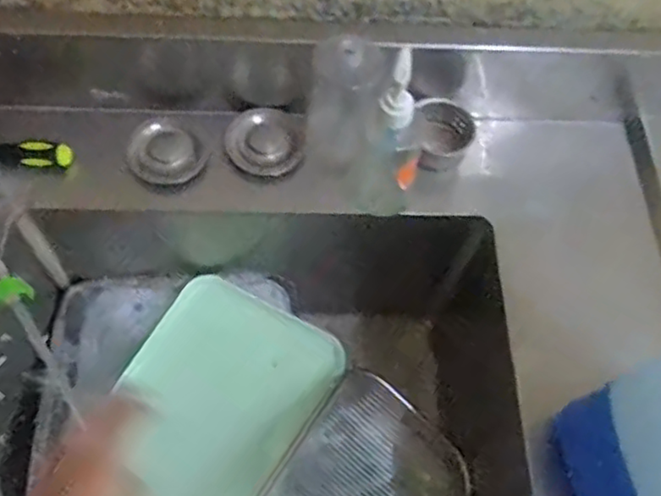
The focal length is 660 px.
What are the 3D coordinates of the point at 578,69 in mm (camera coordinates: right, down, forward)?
(266, -191, 710)

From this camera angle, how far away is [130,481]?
1.715 ft

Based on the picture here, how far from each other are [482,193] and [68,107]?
46.1 cm

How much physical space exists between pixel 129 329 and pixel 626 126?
0.64m

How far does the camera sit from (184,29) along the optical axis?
0.69 metres

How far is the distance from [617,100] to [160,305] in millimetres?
592

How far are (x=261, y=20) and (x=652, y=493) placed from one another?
0.56 meters

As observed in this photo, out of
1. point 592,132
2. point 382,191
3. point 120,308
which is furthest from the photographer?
point 120,308

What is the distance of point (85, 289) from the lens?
821mm

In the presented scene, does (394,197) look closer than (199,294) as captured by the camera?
Yes

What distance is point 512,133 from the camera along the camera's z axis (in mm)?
769

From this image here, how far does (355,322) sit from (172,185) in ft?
1.26

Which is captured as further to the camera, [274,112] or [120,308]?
[120,308]

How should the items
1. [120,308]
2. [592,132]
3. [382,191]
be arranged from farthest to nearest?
[120,308] → [592,132] → [382,191]

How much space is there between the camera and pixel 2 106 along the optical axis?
0.69 metres

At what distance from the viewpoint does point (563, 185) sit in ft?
2.37

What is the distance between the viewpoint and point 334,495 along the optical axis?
2.466 ft

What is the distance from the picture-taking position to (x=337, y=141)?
70.1 centimetres

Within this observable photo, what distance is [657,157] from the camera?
0.74 metres

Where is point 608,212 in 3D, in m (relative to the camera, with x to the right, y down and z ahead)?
(0.294, -0.037, 0.701)

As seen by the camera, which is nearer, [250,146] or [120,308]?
[250,146]

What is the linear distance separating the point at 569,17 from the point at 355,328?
503 mm

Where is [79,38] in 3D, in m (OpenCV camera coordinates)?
(-0.255, -0.213, 0.672)
